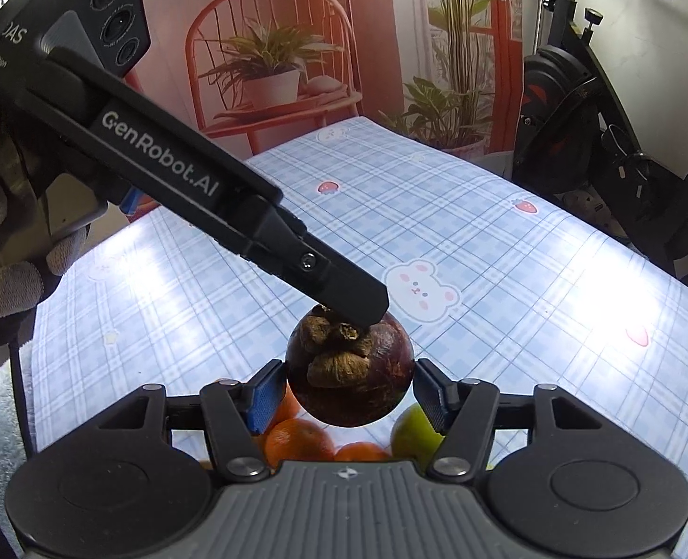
Q1. Is the camera more than 18 inches away from pixel (575, 114)?
A1. yes

Q2. Which has the larger depth value, pixel (150, 254) or pixel (584, 37)?
A2. pixel (584, 37)

Q3. Between pixel (171, 382) and pixel (493, 258), which is at greater depth?
A3. pixel (493, 258)

Q4. Give the 3D distance separating pixel (273, 302) and pixel (493, 258).
A4. about 7.1 inches

Q5. how far between pixel (584, 37) and pixel (171, 382)
A5. about 43.4 inches

Q6. How far off is pixel (492, 310) from whoever took this picture?
A6. about 9.2 inches

